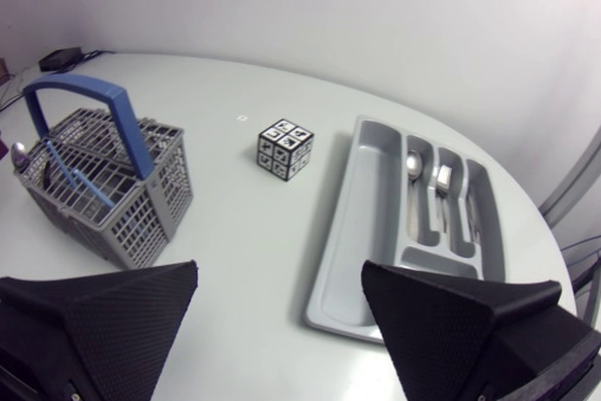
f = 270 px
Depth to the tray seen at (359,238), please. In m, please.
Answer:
about 0.354 m
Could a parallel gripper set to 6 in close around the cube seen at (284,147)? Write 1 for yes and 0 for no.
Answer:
1
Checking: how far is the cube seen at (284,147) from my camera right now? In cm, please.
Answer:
about 37.0 cm
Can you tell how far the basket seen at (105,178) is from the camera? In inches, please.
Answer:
about 9.4 in
